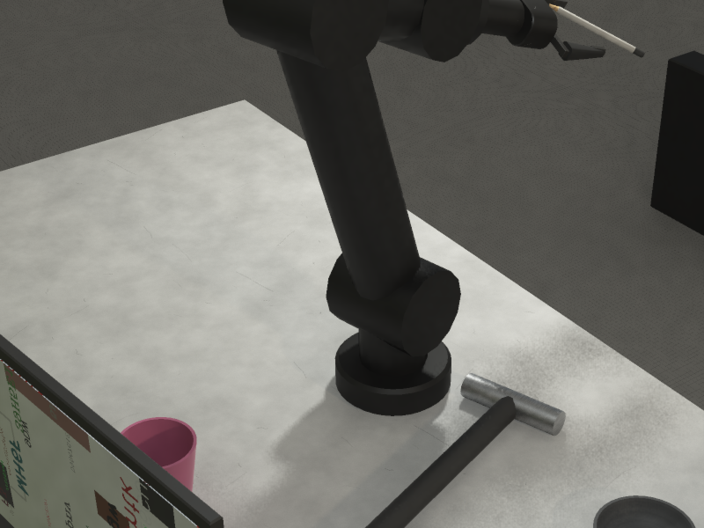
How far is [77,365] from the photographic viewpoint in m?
1.46

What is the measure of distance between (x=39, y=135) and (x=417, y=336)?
9.657 feet

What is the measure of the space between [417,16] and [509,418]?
41.5 cm

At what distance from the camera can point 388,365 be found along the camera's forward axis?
1.37 m

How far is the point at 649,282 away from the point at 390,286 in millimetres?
2121

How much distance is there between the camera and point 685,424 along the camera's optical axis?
1356 millimetres

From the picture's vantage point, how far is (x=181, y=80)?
14.358ft

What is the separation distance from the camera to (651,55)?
449.4 centimetres

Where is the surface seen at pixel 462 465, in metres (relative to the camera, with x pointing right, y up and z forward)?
(0.107, -0.196, 1.284)

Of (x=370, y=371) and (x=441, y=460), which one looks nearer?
(x=441, y=460)

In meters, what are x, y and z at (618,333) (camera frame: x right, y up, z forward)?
(0.629, -0.163, 3.122)

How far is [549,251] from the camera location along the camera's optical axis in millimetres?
3436

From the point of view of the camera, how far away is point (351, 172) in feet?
3.92

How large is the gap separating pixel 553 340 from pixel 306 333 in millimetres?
278

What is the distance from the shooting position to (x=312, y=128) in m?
1.17

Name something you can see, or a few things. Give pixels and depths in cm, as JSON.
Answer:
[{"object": "pen", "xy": [597, 31], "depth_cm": 146.3}]

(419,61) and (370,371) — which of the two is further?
(419,61)

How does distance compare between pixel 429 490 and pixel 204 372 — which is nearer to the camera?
pixel 429 490
